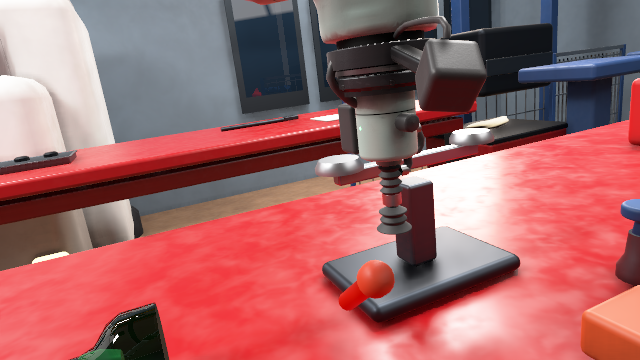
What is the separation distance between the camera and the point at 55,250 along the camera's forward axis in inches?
79.33

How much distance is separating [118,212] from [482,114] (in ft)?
14.789

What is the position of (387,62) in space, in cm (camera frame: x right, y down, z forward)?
(3.9, -6.7, 23.4)

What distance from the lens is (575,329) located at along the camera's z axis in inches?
12.91

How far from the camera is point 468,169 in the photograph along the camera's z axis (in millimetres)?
832

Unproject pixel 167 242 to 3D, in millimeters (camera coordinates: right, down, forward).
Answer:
(-234, 96, 629)

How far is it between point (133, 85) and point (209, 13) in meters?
0.953

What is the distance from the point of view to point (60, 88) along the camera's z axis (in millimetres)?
2234

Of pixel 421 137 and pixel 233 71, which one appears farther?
pixel 233 71

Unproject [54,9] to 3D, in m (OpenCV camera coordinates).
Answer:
(-1.405, -0.903, 2.169)

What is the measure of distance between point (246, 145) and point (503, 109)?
15.462ft

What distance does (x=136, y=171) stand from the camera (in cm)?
150.4

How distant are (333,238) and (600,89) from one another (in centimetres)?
227.0

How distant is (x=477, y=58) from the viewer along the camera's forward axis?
0.174 m

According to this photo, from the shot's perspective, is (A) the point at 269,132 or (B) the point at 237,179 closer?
(A) the point at 269,132

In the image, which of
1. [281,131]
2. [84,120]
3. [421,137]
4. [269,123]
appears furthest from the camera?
[84,120]

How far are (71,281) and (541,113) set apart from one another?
14.958ft

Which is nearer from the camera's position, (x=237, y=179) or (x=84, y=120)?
(x=84, y=120)

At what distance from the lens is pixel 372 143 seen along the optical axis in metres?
0.265

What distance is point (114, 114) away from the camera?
3.604 m

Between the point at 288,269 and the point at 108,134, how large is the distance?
264.6 cm

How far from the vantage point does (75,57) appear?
2.263 meters

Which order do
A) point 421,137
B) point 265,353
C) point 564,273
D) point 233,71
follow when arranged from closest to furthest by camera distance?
point 421,137 → point 265,353 → point 564,273 → point 233,71
